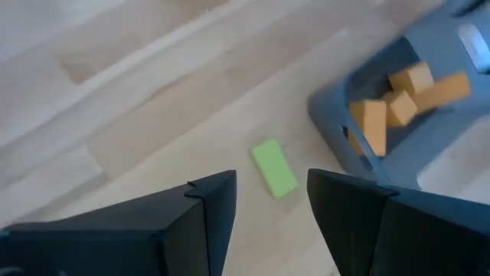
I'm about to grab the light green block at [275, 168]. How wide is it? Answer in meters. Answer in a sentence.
The light green block at [275, 168] has a width of 0.032 m.

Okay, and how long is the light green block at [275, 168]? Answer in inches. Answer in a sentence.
In real life, the light green block at [275, 168] is about 2.5 in long.

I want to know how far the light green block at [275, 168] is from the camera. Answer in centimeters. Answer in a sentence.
In camera coordinates, the light green block at [275, 168] has a depth of 26.7 cm.

